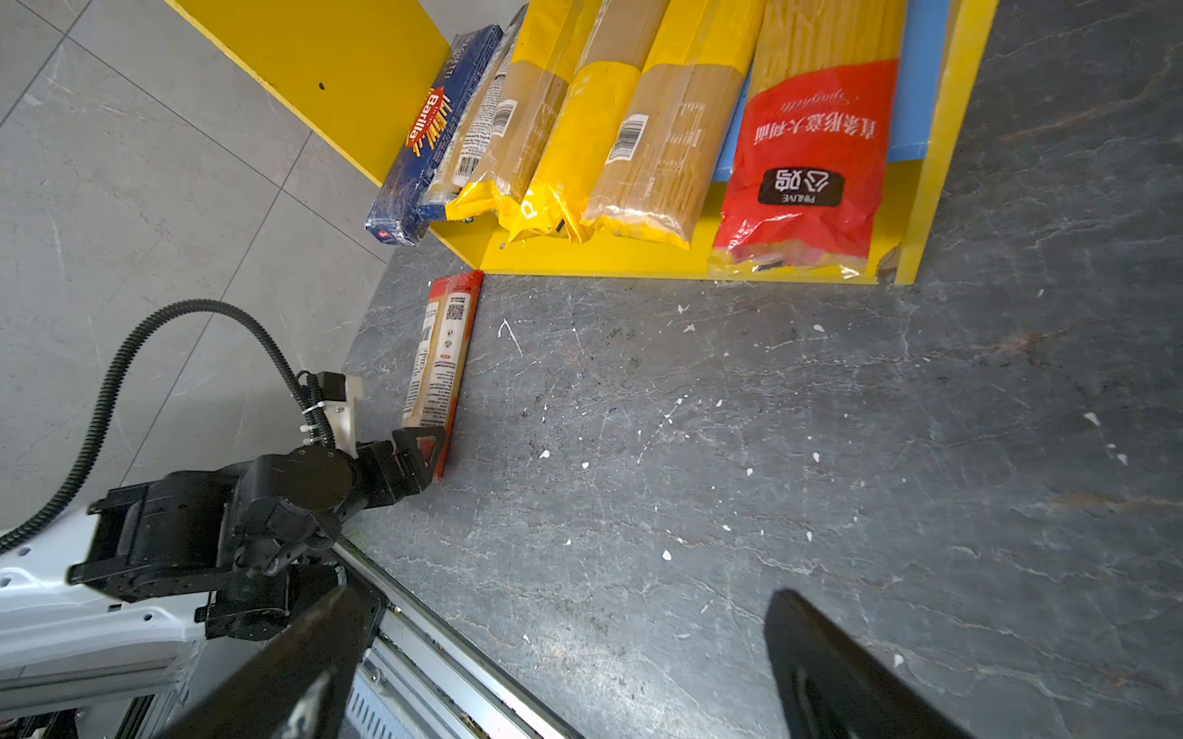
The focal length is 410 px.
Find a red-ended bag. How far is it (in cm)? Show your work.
Location: (803, 198)
Edge pixels: (792, 264), (816, 71)
Size in pixels = sqrt((816 - 792)^2 + (264 - 71)^2) = 194 px
True size: about 10.5 cm
Distance = focal length * true size / size in pixels = 410 * 10.5 / 194 = 22.2 cm
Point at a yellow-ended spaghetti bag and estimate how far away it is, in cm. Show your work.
Location: (659, 167)
Edge pixels: (633, 99), (726, 130)
Size in pixels = sqrt((726 - 633)^2 + (130 - 99)^2) = 98 px
True size: about 7.3 cm
Distance = focal length * true size / size in pixels = 410 * 7.3 / 98 = 30.5 cm
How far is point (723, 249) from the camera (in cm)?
24.8
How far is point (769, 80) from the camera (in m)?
0.259
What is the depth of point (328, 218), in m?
0.765
